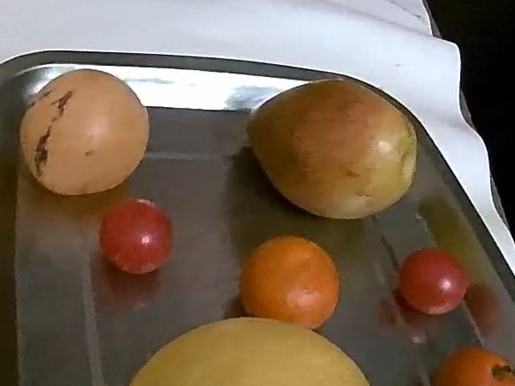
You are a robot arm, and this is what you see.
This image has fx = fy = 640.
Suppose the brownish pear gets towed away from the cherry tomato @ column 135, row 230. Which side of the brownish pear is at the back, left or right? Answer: Left.
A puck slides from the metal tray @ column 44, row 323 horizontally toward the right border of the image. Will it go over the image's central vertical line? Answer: Yes.
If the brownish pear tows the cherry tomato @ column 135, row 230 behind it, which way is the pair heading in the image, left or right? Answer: Right.
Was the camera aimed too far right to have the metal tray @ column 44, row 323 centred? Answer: Yes.
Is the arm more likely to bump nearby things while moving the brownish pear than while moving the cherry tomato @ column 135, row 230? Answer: Yes.
